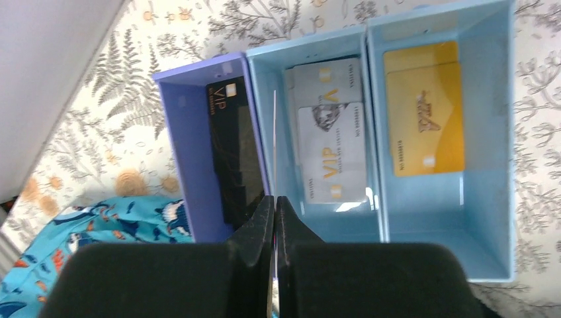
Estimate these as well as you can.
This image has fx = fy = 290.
Direction to move the gripper sideways, toward the card: right.
Since the card won't move, the blue cloth at (133, 218) must go to the right in the image to meet it.
Toward the card, the blue cloth at (133, 218) must move in the image in this vertical direction: up.
